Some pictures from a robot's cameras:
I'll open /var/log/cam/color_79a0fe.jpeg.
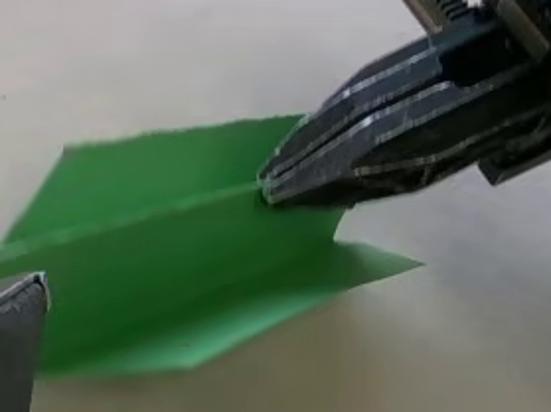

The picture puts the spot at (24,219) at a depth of 20.9 cm.
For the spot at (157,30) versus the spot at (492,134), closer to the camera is the spot at (492,134).
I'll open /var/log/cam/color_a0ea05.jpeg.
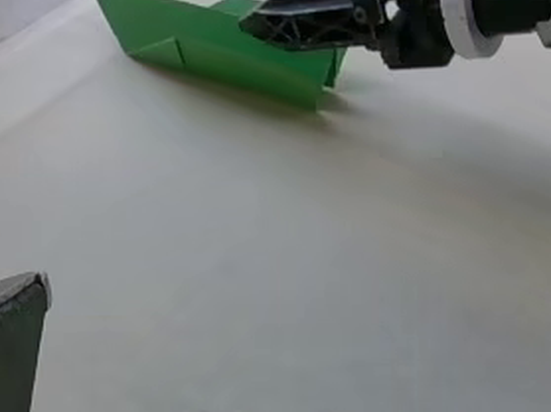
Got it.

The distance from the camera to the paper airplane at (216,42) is 40.1 cm.
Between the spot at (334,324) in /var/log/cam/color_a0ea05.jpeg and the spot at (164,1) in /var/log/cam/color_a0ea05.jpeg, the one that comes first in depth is the spot at (334,324) in /var/log/cam/color_a0ea05.jpeg.
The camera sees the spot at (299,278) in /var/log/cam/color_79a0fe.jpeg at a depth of 21.5 cm.
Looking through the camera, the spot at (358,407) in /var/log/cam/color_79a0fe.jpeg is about 20.4 cm away.
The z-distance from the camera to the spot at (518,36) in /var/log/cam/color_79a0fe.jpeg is 19.3 cm.
